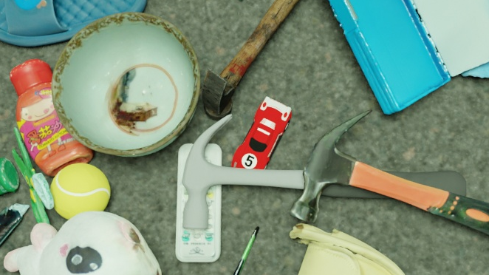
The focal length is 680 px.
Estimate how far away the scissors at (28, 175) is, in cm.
75.8
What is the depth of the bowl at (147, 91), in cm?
75.9
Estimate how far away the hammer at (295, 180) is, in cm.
74.4
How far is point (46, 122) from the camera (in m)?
0.762
